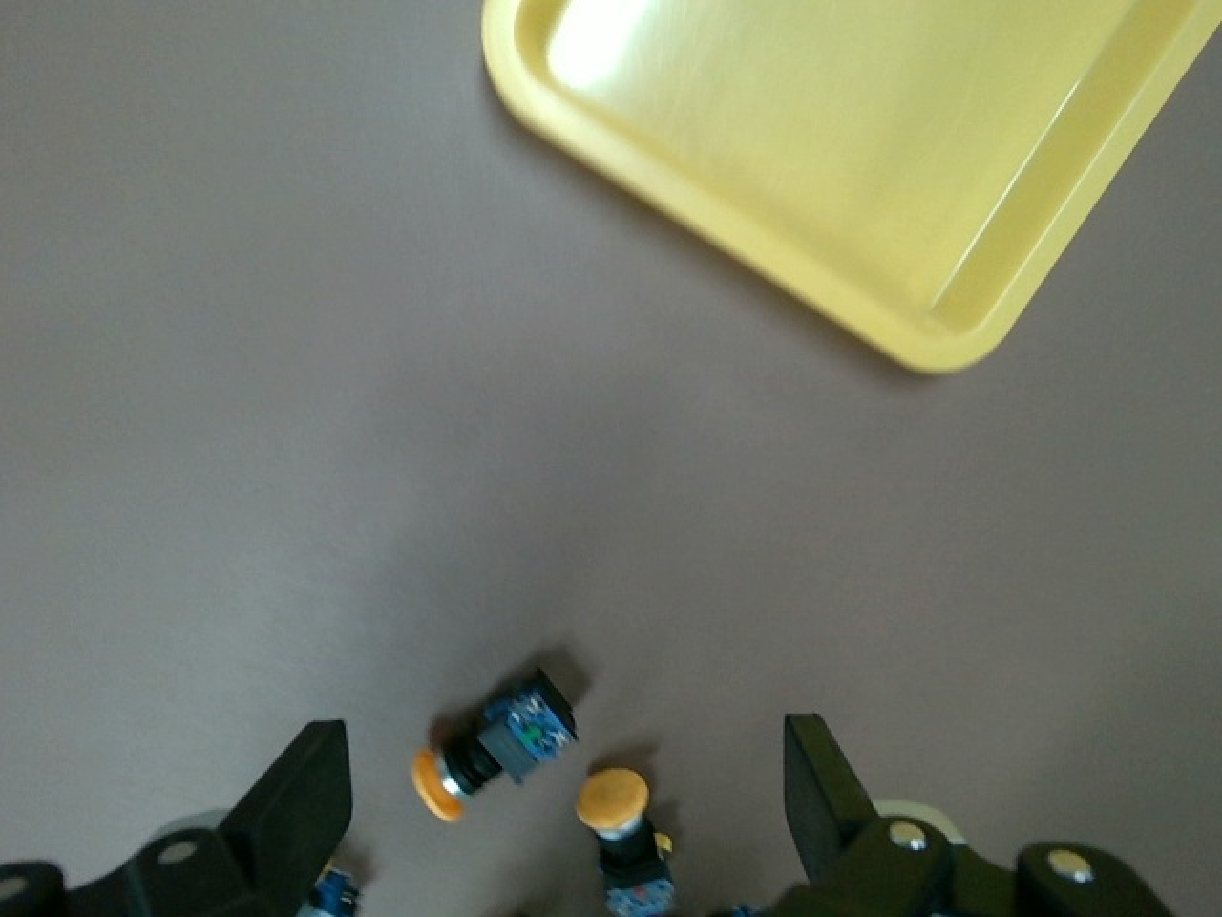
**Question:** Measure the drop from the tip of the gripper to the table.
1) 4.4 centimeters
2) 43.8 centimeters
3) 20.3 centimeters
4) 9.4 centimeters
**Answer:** 3)

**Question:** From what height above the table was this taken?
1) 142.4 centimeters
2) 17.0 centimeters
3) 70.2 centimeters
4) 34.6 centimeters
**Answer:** 4)

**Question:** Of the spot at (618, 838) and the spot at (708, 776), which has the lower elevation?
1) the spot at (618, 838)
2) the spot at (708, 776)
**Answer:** 2)

